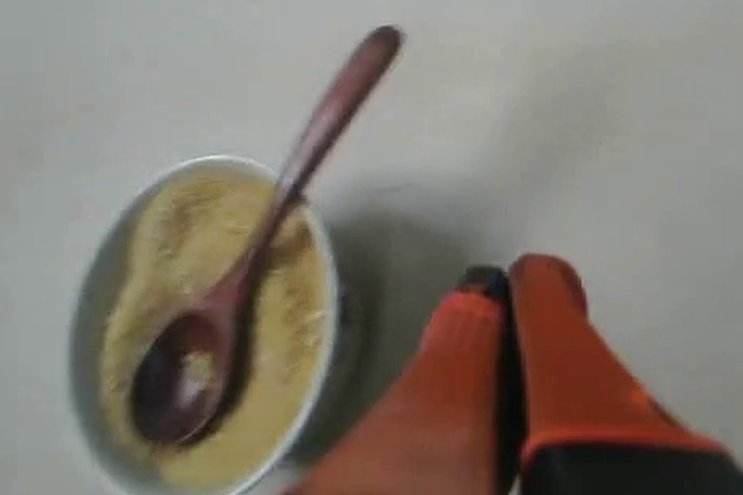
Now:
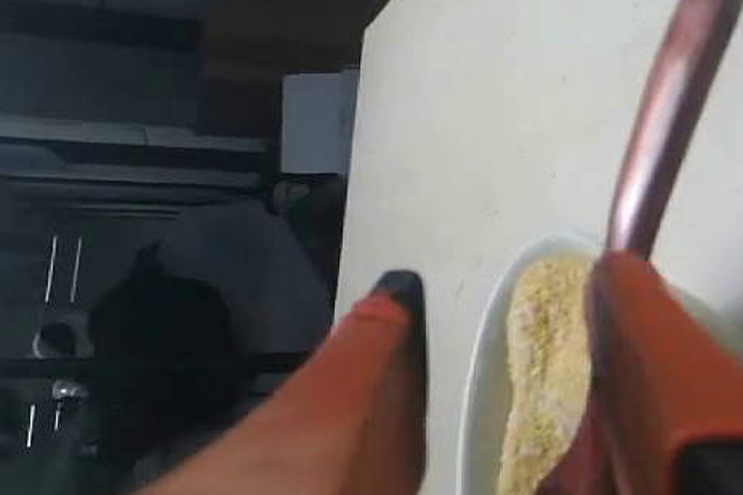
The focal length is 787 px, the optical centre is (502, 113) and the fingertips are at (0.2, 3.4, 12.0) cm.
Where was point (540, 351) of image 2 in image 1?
[175, 238]
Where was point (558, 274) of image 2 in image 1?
[208, 185]
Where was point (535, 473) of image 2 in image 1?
[154, 322]
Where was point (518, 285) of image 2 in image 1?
[163, 192]
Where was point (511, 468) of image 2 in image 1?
[125, 322]
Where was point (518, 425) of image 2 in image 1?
[138, 291]
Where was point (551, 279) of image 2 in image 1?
[200, 188]
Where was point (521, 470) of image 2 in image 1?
[137, 320]
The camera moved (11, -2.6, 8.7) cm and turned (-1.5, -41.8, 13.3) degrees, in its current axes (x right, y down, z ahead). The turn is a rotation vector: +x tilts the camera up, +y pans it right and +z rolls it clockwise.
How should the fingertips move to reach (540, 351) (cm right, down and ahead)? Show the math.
Same point in image 1: (175, 238)
Lens distortion: small
Without the rotation = (175, 238) rotated by (1.5, 41.8, -13.3) degrees = (807, 217)
Shift in x = 807 - 540 = 267 px
Pixels from centre = 807 - 502 = 305 px
Depth = (focal length * move right - pixels from centre * move ahead) / shift = (787 * 11 - 305 * 8.7) / 267 = (8657 - 2653.5) / 267 = 6003.5 / 267 = 22.5 cm
Right of the camera = (x - centre x) * depth / focal length = (540 - 502) * 22.5 / 787 = 1.1 cm
Down from the camera = (y - centre y) * depth / focal length = (351 - 113) * 22.5 / 787 = 6.8 cm
From the fingertips = (right, down, depth) - fingertips = (1.1, 6.8, 22.5) - (0.2, 3.4, 12.0) = (0.9, 3.4, 10.5) cm
Between the fingers? no
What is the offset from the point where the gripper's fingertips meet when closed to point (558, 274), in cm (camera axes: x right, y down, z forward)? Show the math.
Same point in image 1: (208, 185)
Lens distortion: small
Without the rotation = (208, 185) rotated by (1.5, 41.8, -13.3) degrees = (827, 161)
Shift in x = 827 - 558 = 269 px
Pixels from centre = 827 - 502 = 325 px
Depth = (focal length * move right - pixels from centre * move ahead) / shift = (787 * 11 - 325 * 8.7) / 269 = (8657 - 2827.5) / 269 = 5829.5 / 269 = 21.7 cm
Right of the camera = (x - centre x) * depth / focal length = (558 - 502) * 21.7 / 787 = 1.5 cm
Down from the camera = (y - centre y) * depth / focal length = (274 - 113) * 21.7 / 787 = 4.4 cm
From the fingertips = (right, down, depth) - fingertips = (1.5, 4.4, 21.7) - (0.2, 3.4, 12.0) = (1.3, 1.0, 9.7) cm
Between the fingers? no
